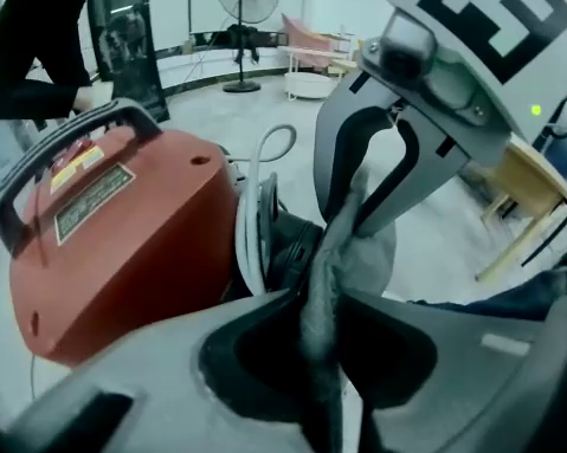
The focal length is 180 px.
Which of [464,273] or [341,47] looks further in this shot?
[341,47]

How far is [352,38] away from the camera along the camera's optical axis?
1957mm

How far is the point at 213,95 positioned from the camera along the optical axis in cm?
146.2

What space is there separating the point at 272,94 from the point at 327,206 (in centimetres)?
188.9

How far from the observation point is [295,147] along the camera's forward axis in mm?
915

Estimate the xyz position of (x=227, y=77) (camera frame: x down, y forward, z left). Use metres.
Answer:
(-1.824, 1.766, 0.774)

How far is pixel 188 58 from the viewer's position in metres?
1.343

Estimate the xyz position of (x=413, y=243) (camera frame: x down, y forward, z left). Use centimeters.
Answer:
(7.9, 57.9, -49.4)

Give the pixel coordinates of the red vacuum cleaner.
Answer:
(113,235)

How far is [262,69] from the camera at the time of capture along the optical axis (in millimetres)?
1935

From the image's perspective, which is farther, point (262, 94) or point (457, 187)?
point (262, 94)

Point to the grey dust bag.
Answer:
(360, 259)

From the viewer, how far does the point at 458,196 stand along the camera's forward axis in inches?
28.44

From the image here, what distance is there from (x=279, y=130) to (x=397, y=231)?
88.7 cm

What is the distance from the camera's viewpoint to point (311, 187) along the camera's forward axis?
0.737 m

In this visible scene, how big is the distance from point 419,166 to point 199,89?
2.402 metres

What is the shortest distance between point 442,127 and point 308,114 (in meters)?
1.409

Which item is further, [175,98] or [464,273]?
[175,98]

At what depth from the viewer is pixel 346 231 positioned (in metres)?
0.119
